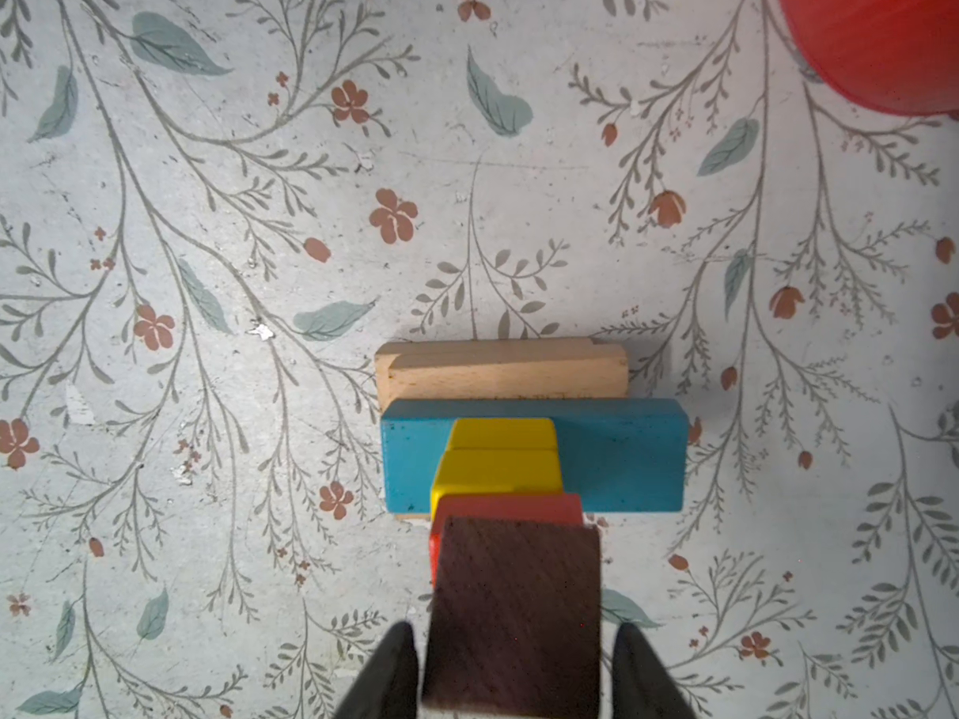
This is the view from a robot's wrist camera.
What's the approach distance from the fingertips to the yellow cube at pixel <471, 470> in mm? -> About 37 millimeters.
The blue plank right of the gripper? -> Yes.
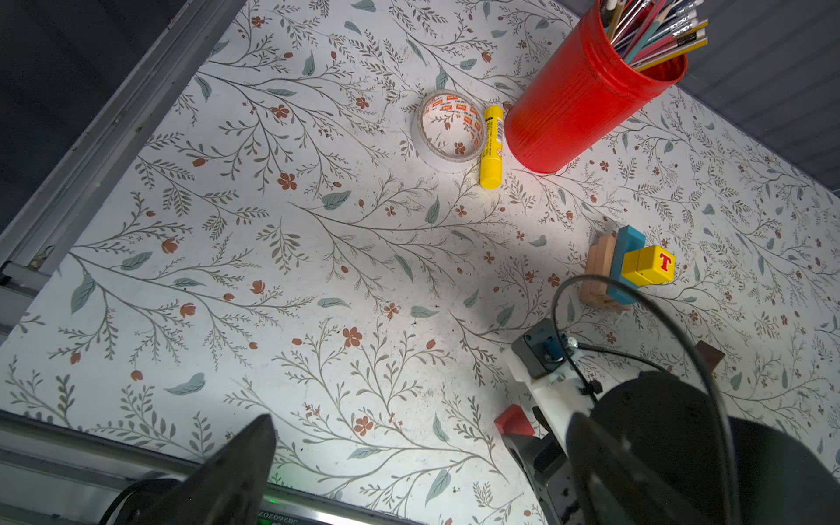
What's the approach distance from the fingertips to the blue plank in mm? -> About 279 millimeters.
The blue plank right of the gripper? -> Yes.
